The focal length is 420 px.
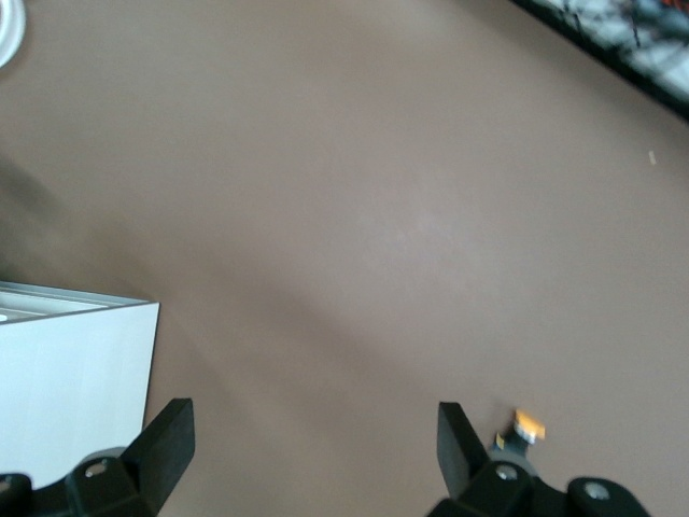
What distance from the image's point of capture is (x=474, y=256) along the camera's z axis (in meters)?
0.538

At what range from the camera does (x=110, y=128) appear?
590 millimetres

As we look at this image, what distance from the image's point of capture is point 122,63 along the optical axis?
59.0 cm

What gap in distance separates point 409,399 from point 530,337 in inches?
6.84

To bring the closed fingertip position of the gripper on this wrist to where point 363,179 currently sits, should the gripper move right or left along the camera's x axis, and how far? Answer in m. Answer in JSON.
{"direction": "right", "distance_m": 0.032}

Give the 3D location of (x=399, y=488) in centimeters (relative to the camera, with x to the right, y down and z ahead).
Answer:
(6.9, 30.1, 54.5)

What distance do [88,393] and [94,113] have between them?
0.391m

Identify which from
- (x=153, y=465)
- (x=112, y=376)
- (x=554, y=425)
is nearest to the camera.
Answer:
(x=153, y=465)

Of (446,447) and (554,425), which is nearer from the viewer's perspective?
(446,447)

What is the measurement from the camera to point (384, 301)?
1.802ft

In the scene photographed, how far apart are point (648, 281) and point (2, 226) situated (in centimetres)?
89.0

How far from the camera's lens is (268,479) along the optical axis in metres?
0.563

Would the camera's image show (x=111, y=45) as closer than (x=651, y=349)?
No

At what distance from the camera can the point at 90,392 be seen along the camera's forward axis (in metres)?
0.460

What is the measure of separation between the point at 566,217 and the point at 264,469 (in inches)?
20.47

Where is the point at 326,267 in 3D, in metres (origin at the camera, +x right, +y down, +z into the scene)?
(-0.027, 0.010, 0.557)

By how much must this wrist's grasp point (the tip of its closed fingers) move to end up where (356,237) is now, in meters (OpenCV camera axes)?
(0.024, -0.090, 0.390)

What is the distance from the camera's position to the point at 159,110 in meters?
0.583

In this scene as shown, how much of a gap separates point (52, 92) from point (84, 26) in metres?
0.106

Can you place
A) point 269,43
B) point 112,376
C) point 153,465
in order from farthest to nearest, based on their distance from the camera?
point 269,43, point 112,376, point 153,465

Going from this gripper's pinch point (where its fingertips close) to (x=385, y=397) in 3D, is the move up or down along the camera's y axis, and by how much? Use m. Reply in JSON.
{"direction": "down", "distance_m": 0.122}

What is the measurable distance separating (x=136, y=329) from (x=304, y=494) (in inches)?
12.29

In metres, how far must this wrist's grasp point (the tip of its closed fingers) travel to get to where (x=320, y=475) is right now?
0.455

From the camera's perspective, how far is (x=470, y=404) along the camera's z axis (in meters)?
0.537

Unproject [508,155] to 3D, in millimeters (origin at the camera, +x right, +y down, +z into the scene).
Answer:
(208, -135, 536)

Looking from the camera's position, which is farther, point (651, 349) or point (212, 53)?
point (212, 53)

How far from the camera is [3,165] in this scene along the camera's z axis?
0.605 meters
